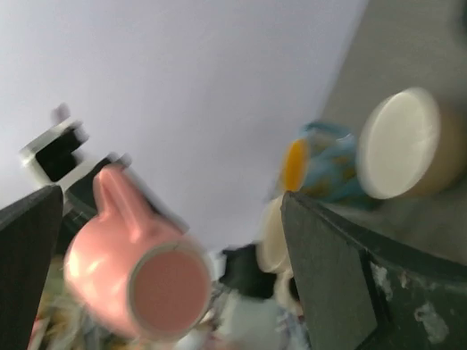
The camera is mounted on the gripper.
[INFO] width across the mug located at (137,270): 9.4 centimeters
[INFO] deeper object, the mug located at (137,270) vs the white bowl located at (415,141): the white bowl
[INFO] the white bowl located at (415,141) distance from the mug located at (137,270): 36.7 centimeters
